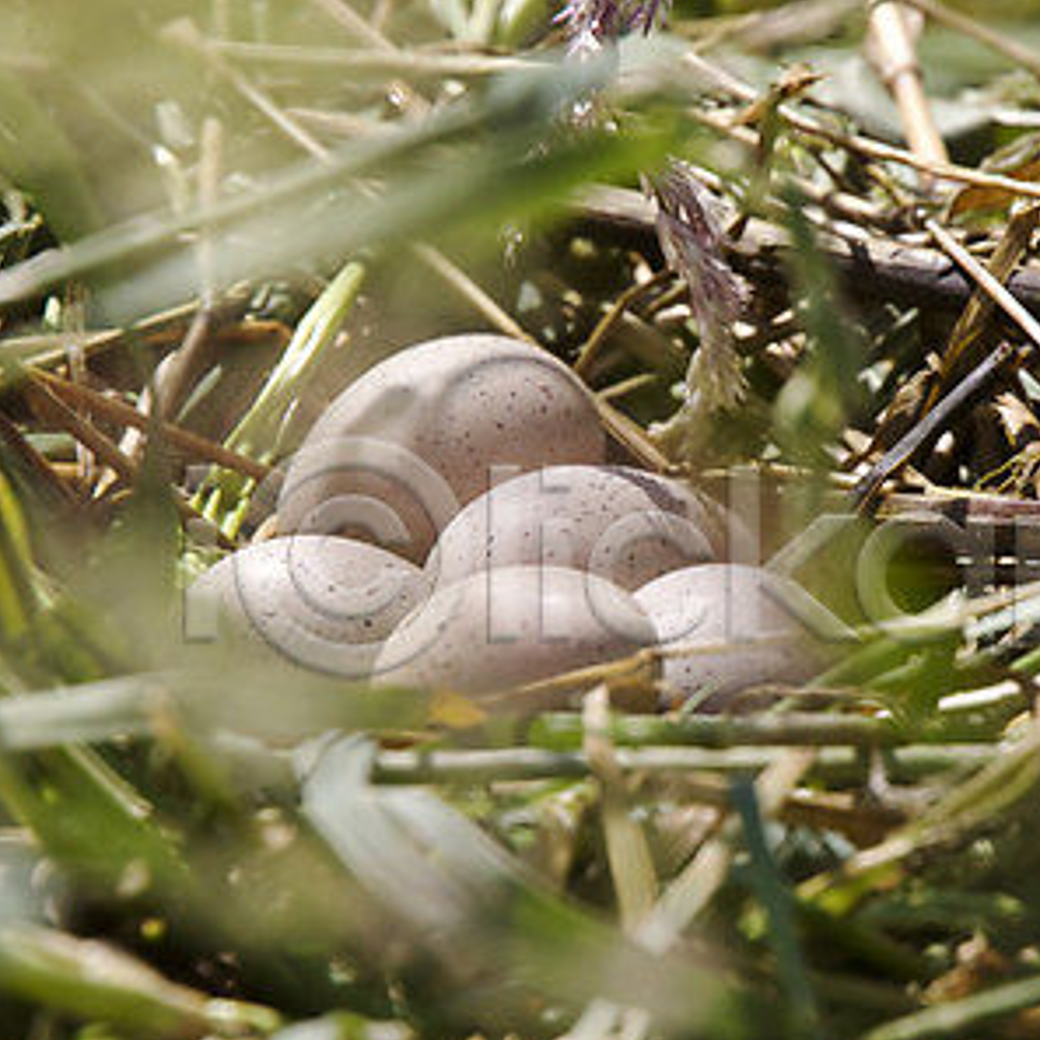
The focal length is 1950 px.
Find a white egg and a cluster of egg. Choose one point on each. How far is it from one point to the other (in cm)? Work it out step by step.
White egg: at (435, 439), depth: about 30.1 cm
Cluster of egg: at (502, 548), depth: about 27.8 cm
Offset in the image plane: about 2.1 cm
Depth offset = 30.1 - 27.8 = 2.3 cm
Distance = sqrt(offset in the image plane^2 + depth offset^2) = sqrt(2.1^2 + 2.3^2) = 3.1 cm
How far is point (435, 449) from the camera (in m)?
0.30
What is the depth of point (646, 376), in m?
0.33
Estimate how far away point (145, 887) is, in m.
0.20
